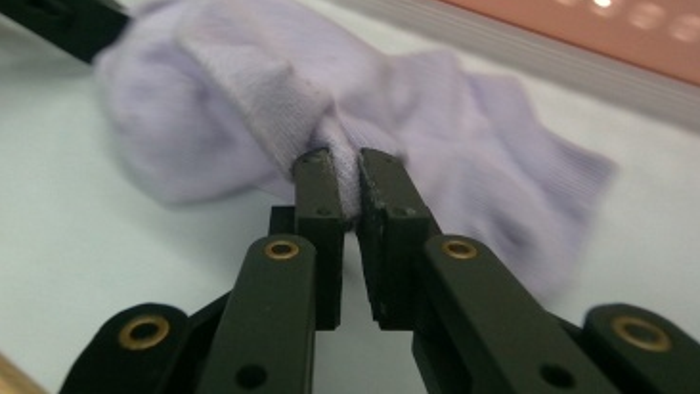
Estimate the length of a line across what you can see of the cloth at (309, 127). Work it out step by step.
Real span ≈ 17.8 cm
Opposite edges: (100, 55), (588, 224)
Span in the image = √((588 − 100)² + (224 − 55)²) = 516 px
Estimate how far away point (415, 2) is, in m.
0.202
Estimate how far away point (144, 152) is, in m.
0.118
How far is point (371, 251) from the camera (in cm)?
7.9
